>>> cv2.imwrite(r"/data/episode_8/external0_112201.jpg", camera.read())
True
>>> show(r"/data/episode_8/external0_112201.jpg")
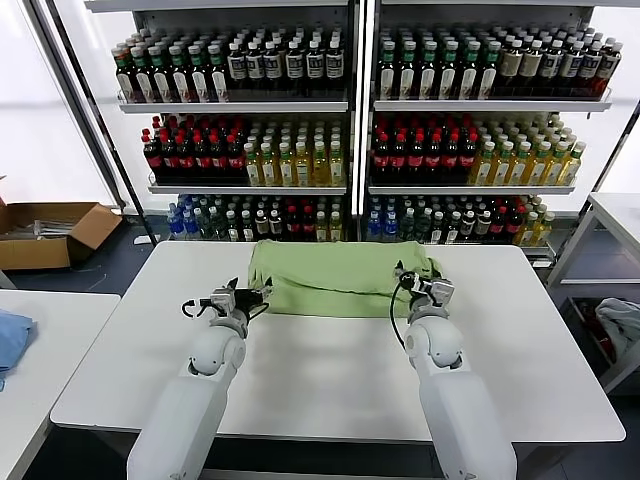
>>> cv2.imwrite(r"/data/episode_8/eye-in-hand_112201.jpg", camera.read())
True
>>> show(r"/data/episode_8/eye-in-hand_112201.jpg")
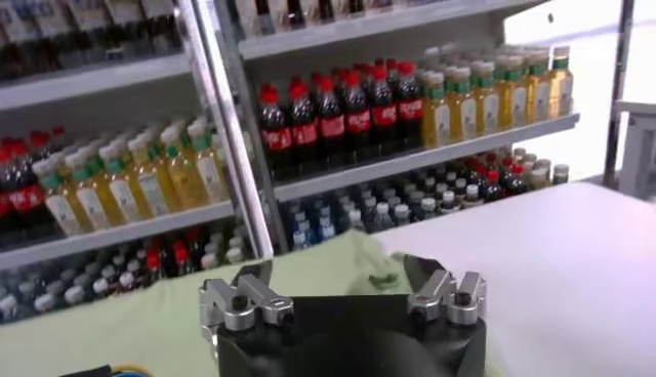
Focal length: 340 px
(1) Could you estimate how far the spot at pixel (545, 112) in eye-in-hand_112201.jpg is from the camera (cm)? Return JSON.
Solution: {"answer_cm": 94.3}
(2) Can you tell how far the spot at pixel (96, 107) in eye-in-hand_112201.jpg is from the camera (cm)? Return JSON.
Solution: {"answer_cm": 106.8}
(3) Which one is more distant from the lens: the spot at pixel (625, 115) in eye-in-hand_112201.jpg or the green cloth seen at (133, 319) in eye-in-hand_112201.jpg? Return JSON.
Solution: {"answer": "spot at pixel (625, 115) in eye-in-hand_112201.jpg"}
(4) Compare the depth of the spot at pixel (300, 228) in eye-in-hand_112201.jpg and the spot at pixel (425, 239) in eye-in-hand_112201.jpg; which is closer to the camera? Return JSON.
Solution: {"answer": "spot at pixel (425, 239) in eye-in-hand_112201.jpg"}
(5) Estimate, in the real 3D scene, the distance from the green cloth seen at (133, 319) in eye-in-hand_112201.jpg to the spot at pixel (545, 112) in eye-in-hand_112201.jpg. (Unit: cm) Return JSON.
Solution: {"answer_cm": 106.1}
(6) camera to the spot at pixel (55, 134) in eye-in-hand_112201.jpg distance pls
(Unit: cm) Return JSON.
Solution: {"answer_cm": 96.6}
